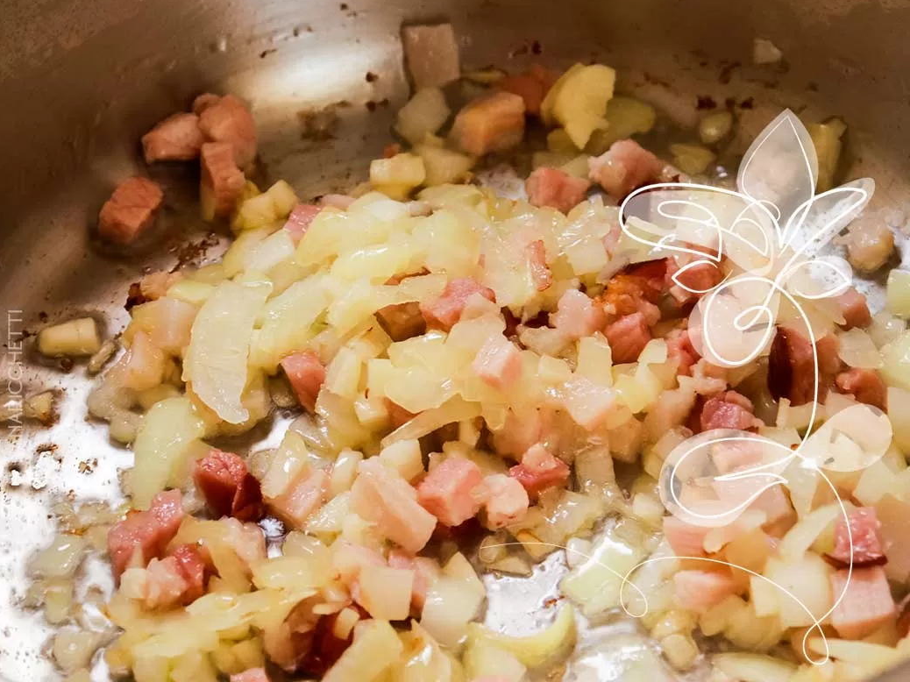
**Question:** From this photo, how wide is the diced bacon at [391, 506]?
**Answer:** Around 0.9 cm across.

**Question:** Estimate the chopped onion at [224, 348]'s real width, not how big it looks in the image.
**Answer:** 1.1 cm or so.

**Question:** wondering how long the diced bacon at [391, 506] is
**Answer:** That's around 1.8 cm.

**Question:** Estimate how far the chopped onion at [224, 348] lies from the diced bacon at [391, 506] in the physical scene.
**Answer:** roughly 4.7 cm

